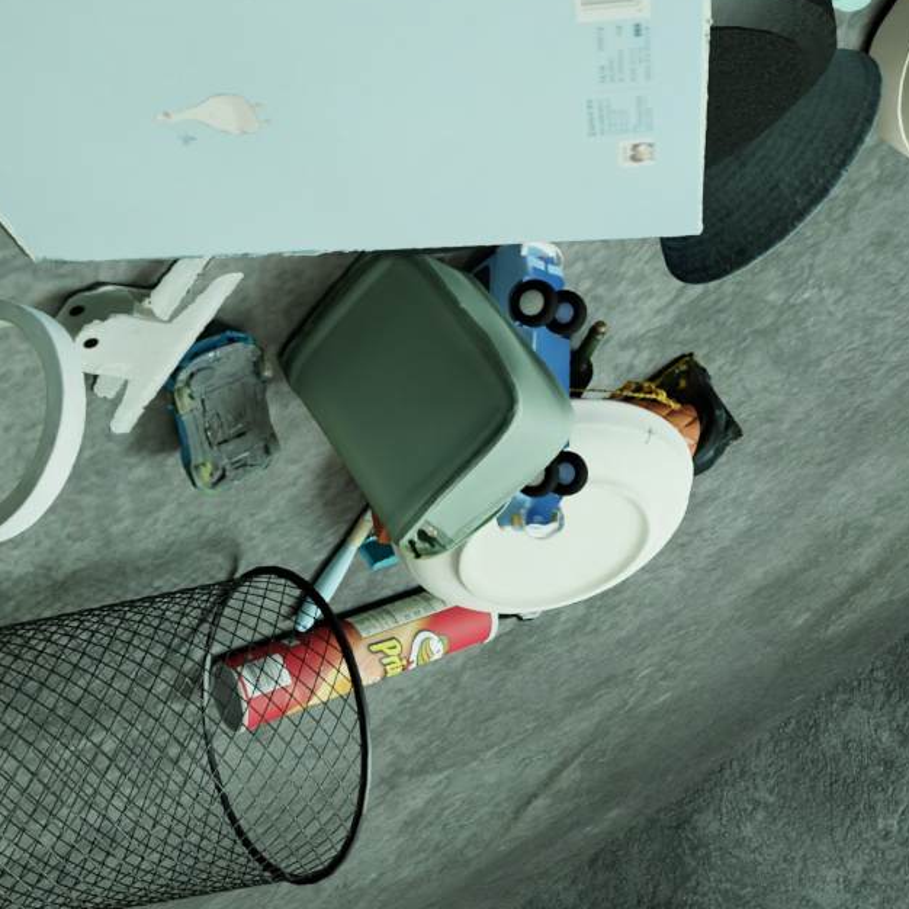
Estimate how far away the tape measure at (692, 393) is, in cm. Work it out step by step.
Opposite edges: (669, 360), (719, 458)
Actual span ~ 7.5 cm
Span in pixels = sqrt((719 - 669)**2 + (458 - 360)**2) = 110 px
Focal length ~ 1330 px
Depth = focal length * actual span / span in pixels = 1330 * 7.5 / 110 = 90.7 cm
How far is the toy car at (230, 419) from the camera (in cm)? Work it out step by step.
Opposite edges: (208, 333), (239, 481)
Actual span ~ 7.2 cm
Span in pixels = sqrt((239 - 208)**2 + (481 - 333)**2) = 151 px
Depth = focal length * actual span / span in pixels = 1330 * 7.2 / 151 = 63.4 cm
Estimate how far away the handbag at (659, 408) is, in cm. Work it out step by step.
Opposite edges: (372, 517), (702, 424)
Actual span ~ 20.4 cm
Span in pixels = sqrt((702 - 372)**2 + (517 - 424)**2) = 343 px
Depth = focal length * actual span / span in pixels = 1330 * 20.4 / 343 = 79.1 cm
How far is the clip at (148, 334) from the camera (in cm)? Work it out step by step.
Opposite edges: (237, 271), (118, 434)
Actual span ~ 8.4 cm
Span in pixels = sqrt((237 - 118)**2 + (434 - 271)**2) = 202 px
Depth = focal length * actual span / span in pixels = 1330 * 8.4 / 202 = 55.3 cm
